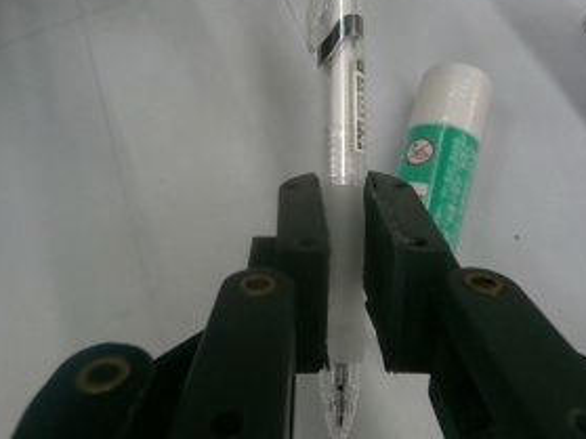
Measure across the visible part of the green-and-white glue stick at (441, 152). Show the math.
Physical size ≈ 2.3 cm
Opposite edges: (405, 144), (475, 160)
Size in the image = sqrt((475 - 405)^2 + (160 - 144)^2) = 72 px
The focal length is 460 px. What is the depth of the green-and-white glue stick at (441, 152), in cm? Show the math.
Depth = focal length * physical size / size in the image = 460 * 2.3 / 72 = 14.7 cm
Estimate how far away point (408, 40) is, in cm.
19.2
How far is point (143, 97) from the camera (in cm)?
19.6
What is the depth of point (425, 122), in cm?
15.3
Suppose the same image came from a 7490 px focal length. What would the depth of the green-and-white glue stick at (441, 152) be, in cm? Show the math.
Depth = focal length * physical size / size in the image = 7490 * 2.3 / 72 = 239.3 cm
